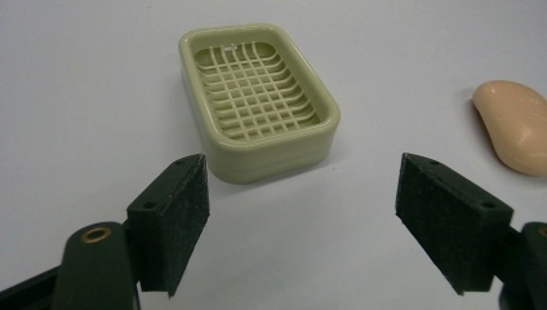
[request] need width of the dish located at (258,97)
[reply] roughly 8.7cm
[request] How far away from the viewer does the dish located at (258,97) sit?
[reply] 20.0cm from the camera.
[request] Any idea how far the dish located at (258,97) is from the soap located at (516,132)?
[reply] They're about 18.7cm apart.
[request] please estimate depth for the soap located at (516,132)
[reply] Depth: 19.9cm.
